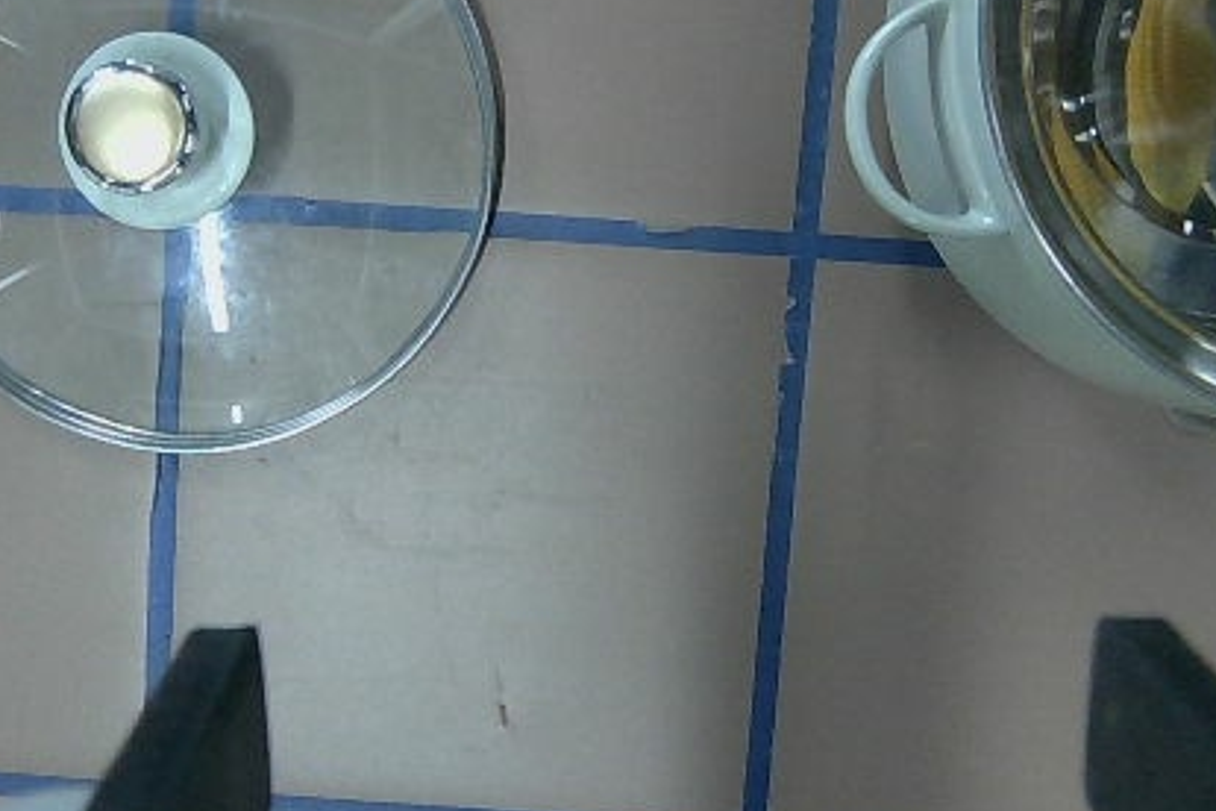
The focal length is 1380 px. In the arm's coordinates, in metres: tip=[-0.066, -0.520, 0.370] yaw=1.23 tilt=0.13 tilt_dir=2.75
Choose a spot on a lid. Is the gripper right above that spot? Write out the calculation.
Lid: at (136, 130)
Where the gripper would land: (623, 355)
Offset right in the picture ≈ -0.161 m
Offset up in the picture ≈ 0.083 m
Picture right, in the arm's axes = (cos(yaw), sin(yaw)) = (cos(1.23), sin(1.23)) = (0.334, 0.942)
Picture up, in the arm's axes = (-sin(yaw), cos(yaw)) = (-0.942, 0.334)
Move = offset right × picture right + offset up × picture up = -0.161 × (0.334, 0.942) + 0.083 × (-0.942, 0.334) = (-0.132, -0.124) m
Target = tip + move = (-0.066, -0.520) + (-0.132, -0.124) = (-0.198, -0.644) m
Distance to move = √((-0.132)² + (-0.124)²) = 0.181 m
Lined up (within 0.02 m)? 0.181 ≥ 0.02, so no
